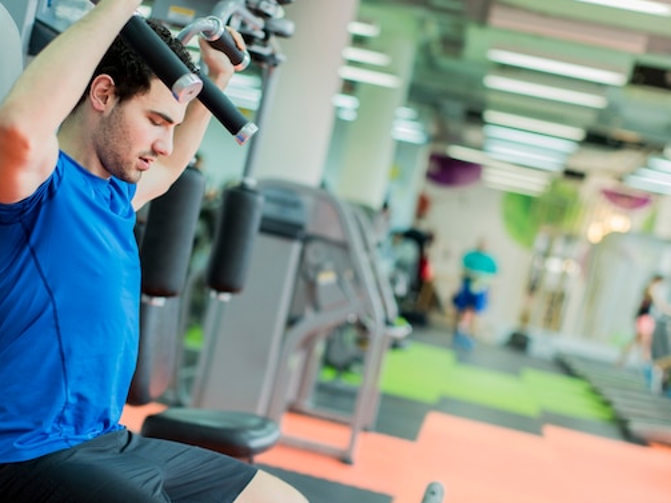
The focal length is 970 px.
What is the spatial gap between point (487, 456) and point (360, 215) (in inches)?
67.4

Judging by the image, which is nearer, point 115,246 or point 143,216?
point 115,246

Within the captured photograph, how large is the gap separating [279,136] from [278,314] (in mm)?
1657

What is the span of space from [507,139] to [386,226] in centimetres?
850

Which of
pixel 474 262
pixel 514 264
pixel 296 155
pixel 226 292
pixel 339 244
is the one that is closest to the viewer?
pixel 226 292

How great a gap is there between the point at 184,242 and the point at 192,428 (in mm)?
410

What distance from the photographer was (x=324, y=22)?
6021mm

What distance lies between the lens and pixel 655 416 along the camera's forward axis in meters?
8.45

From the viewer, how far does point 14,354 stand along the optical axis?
4.80ft

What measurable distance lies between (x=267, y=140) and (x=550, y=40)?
6.00 m

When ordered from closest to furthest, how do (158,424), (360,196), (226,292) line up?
(158,424) < (226,292) < (360,196)

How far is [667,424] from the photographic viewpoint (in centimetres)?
805

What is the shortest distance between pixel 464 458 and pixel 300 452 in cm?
124

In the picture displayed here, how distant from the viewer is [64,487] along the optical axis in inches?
54.9

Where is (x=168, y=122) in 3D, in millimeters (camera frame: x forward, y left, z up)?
(1549, 265, 206)

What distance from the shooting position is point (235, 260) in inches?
101

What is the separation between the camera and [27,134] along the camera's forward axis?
4.33 feet

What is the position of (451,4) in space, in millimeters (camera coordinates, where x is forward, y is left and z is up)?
(9446, -1122, 2387)

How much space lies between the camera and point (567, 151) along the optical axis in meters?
16.0

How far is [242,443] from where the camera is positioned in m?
2.02

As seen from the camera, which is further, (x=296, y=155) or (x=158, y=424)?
(x=296, y=155)

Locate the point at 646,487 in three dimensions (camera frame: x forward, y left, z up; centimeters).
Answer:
(592, -189, -143)

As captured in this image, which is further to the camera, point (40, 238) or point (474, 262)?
point (474, 262)
